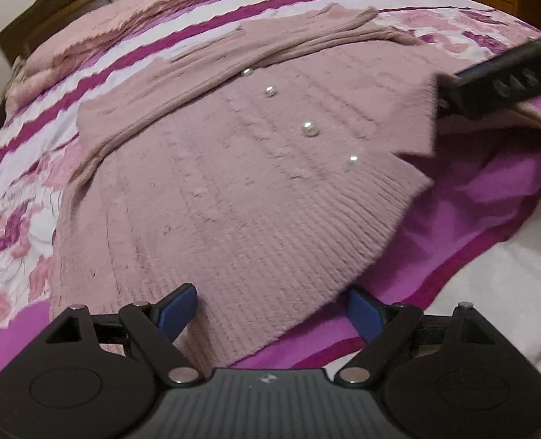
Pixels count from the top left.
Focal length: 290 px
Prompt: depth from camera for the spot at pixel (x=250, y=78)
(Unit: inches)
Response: 11.2 inches, roughly.

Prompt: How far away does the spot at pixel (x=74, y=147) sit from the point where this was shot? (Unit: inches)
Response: Roughly 12.5 inches from the viewpoint.

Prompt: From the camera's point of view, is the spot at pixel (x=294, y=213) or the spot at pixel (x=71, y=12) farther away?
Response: I think the spot at pixel (x=71, y=12).

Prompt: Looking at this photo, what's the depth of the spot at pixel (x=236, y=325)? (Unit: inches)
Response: I'd estimate 5.6 inches.

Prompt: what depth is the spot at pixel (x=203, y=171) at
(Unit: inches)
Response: The depth is 8.4 inches.

